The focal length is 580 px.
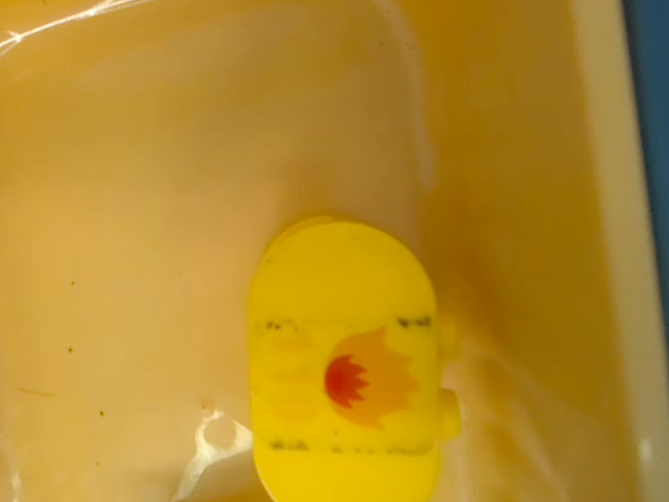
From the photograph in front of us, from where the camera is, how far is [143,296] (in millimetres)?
155

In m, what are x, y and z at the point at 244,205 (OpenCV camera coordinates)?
(-0.025, -0.011, 0.152)

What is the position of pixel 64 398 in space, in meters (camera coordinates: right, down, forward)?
(-0.080, 0.041, 0.157)

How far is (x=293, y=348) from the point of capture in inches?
4.90

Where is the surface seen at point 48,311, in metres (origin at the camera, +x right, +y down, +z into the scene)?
(-0.084, 0.017, 0.154)

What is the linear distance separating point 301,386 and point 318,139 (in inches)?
2.32

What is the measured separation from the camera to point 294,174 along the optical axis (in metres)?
0.151

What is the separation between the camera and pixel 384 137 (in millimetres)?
150

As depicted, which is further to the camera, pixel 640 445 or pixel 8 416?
pixel 8 416

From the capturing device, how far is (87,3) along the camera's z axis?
140mm

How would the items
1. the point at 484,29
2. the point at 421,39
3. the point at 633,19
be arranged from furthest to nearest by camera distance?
the point at 421,39 > the point at 484,29 > the point at 633,19

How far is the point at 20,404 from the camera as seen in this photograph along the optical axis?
0.156 metres

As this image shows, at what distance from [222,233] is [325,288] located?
0.138 ft

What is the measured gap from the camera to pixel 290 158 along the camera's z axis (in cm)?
15.1

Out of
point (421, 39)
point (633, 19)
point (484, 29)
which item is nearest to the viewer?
point (633, 19)

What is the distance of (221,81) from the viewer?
148 millimetres

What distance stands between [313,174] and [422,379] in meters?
0.054

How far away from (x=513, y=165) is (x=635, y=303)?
32 mm

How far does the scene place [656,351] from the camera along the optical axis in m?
0.093

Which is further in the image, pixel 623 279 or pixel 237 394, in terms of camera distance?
pixel 237 394

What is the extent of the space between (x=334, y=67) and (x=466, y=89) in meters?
0.033

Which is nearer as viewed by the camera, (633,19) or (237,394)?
(633,19)
